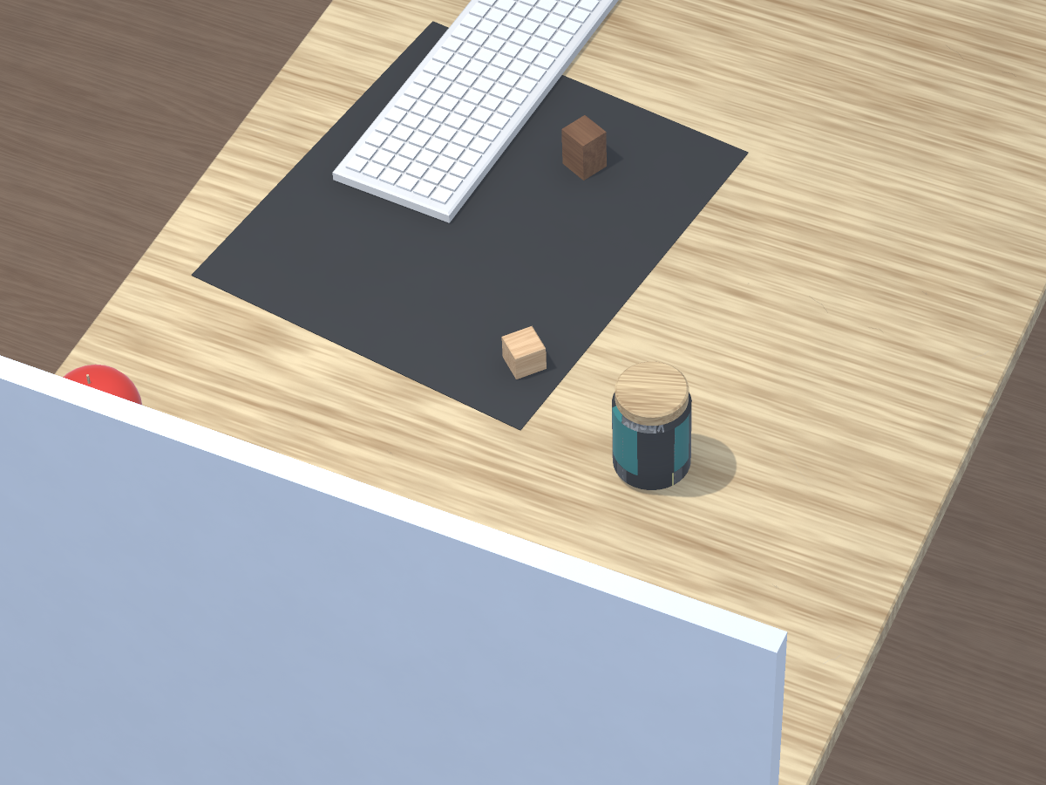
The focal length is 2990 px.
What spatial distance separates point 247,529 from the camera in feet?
7.530

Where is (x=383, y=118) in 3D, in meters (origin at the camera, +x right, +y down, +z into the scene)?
(-0.137, -0.270, 2.944)

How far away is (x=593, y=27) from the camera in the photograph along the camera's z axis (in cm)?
302.5

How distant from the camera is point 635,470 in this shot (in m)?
2.623

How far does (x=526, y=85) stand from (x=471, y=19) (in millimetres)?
114

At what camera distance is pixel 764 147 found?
115.00 inches

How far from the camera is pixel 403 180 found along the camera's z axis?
288.2 cm

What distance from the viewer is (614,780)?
91.47 inches

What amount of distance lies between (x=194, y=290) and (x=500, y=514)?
1.318 ft

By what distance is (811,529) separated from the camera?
8.570 feet

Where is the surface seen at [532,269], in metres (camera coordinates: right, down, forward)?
(0.009, -0.116, 2.823)

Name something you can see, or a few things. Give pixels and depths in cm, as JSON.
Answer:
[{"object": "block", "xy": [584, 147], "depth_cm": 286.6}, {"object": "cube", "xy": [524, 352], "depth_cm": 271.5}]

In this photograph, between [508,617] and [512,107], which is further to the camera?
[512,107]

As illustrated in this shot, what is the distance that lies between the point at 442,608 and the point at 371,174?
74.2 cm

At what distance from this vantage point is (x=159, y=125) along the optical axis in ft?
12.889

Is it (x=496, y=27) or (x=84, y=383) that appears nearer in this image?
(x=84, y=383)

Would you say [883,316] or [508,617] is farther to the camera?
[883,316]

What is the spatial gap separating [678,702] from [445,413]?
1.900ft
